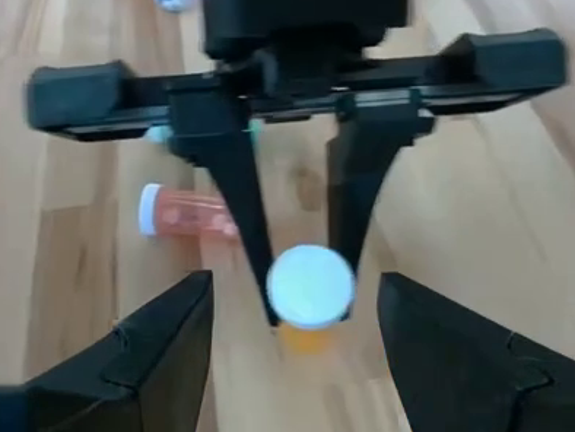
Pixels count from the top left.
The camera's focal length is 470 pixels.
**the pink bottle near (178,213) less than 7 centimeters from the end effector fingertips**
No.

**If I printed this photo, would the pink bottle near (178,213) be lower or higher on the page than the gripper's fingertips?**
Higher.

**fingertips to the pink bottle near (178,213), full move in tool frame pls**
5.6 centimeters left; 3.4 centimeters down; 14.9 centimeters forward.

